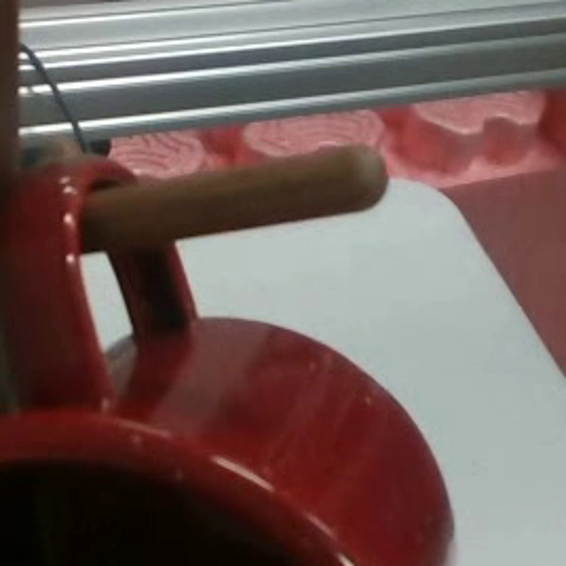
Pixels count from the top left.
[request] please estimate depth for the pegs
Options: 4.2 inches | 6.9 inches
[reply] 6.9 inches
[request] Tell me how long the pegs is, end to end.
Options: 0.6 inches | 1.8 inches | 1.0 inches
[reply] 1.8 inches
